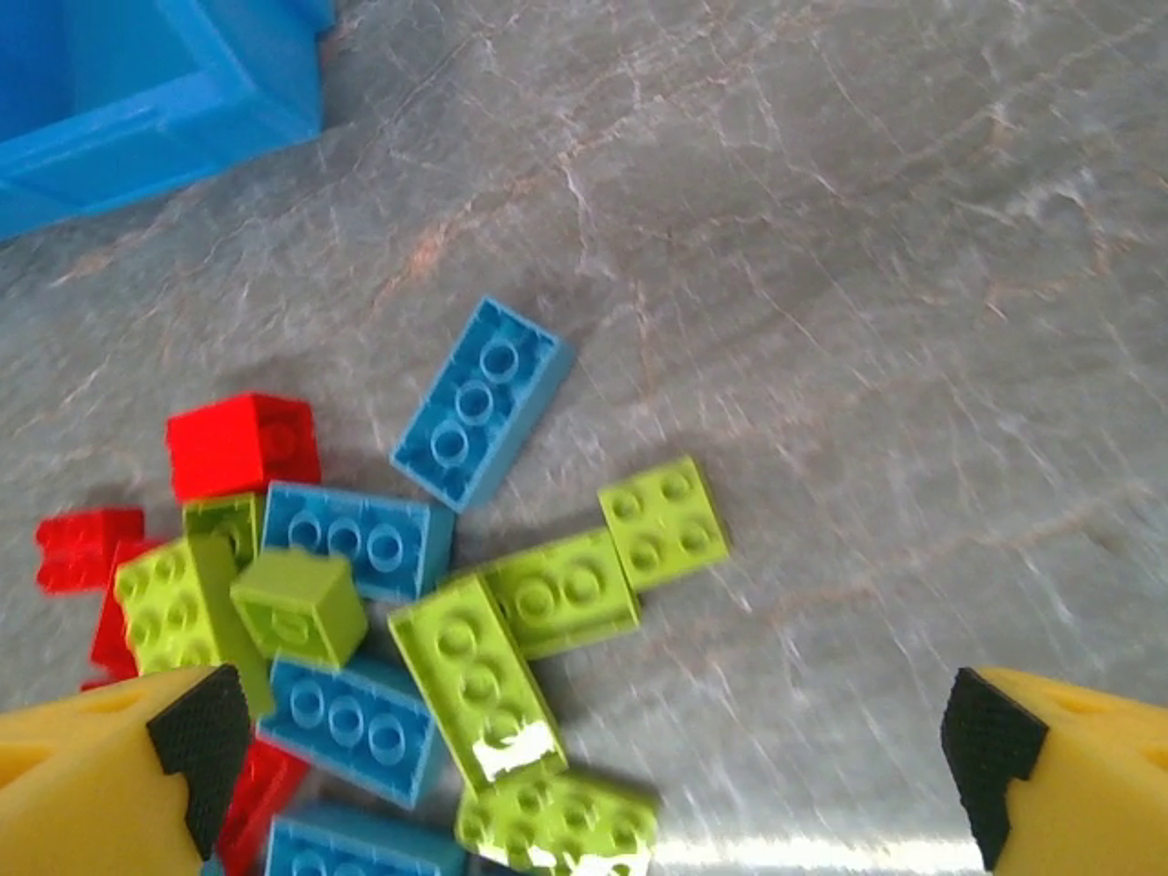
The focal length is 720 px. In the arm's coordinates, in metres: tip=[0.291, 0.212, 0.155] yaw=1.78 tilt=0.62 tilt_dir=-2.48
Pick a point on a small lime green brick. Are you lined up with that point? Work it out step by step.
Small lime green brick: at (659, 511)
Going straight down, the gripper lands at: (726, 580)
Offset right in the picture ≈ -0.018 m
Offset up in the picture ≈ 0.022 m
Picture right, in the arm's axes = (cos(yaw), sin(yaw)) = (cos(1.78), sin(1.78)) = (-0.208, 0.978)
Picture up, in the arm's axes = (-sin(yaw), cos(yaw)) = (-0.978, -0.208)
Move = offset right × picture right + offset up × picture up = -0.018 × (-0.208, 0.978) + 0.022 × (-0.978, -0.208) = (-0.018, -0.022) m
New position = tip + move = (0.291, 0.212) + (-0.018, -0.022) = (0.273, 0.190) m
Distance to move = √((-0.018)² + (-0.022)²) = 0.028 m
Lined up (within 0.02 m)? 0.028 ≥ 0.02, so no
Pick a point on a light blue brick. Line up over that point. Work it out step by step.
Light blue brick: at (504, 369)
Going straight down, the gripper lands at: (726, 580)
Offset right in the picture ≈ -0.070 m
Offset up in the picture ≈ 0.069 m
Picture right, in the arm's axes = (cos(yaw), sin(yaw)) = (cos(1.78), sin(1.78)) = (-0.208, 0.978)
Picture up, in the arm's axes = (-sin(yaw), cos(yaw)) = (-0.978, -0.208)
Move = offset right × picture right + offset up × picture up = -0.070 × (-0.208, 0.978) + 0.069 × (-0.978, -0.208) = (-0.053, -0.083) m
New position = tip + move = (0.291, 0.212) + (-0.053, -0.083) = (0.238, 0.129) m
Distance to move = √((-0.053)² + (-0.083)²) = 0.098 m
Lined up already (within 0.02 m)? 0.098 ≥ 0.02, so no
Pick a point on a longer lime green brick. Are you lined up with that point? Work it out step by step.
Longer lime green brick: at (457, 643)
Going straight down, the gripper lands at: (726, 580)
Offset right in the picture ≈ -0.082 m
Offset up in the picture ≈ -0.019 m
Picture right, in the arm's axes = (cos(yaw), sin(yaw)) = (cos(1.78), sin(1.78)) = (-0.208, 0.978)
Picture up, in the arm's axes = (-sin(yaw), cos(yaw)) = (-0.978, -0.208)
Move = offset right × picture right + offset up × picture up = -0.082 × (-0.208, 0.978) + (-0.019) × (-0.978, -0.208) = (0.036, -0.076) m
New position = tip + move = (0.291, 0.212) + (0.036, -0.076) = (0.327, 0.136) m
Distance to move = √(0.036² + (-0.076)²) = 0.084 m
Lined up (within 0.02 m)? 0.084 ≥ 0.02, so no
